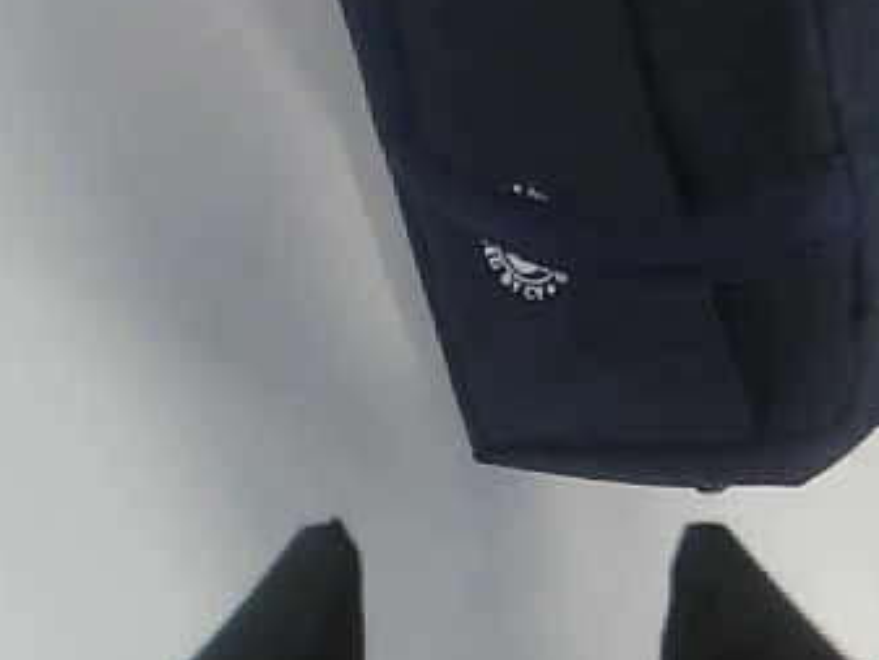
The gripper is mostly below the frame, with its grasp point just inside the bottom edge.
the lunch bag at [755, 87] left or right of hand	Right
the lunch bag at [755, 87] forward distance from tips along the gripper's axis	18.9 cm
